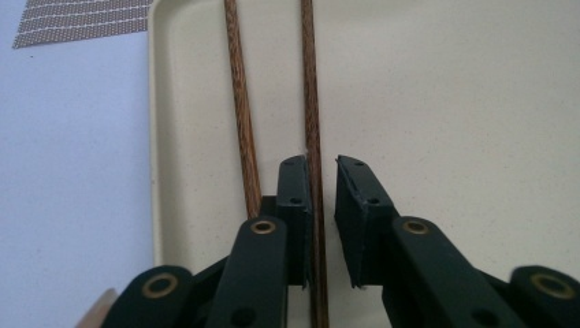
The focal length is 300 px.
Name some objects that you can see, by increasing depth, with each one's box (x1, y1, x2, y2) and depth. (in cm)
1. brown wooden chopstick: [301, 0, 328, 328], 10.0 cm
2. brown wooden chopstick: [224, 0, 261, 219], 11.9 cm
3. beige plastic tray: [149, 0, 580, 327], 14.1 cm
4. gray woven placemat: [14, 0, 152, 48], 17.7 cm

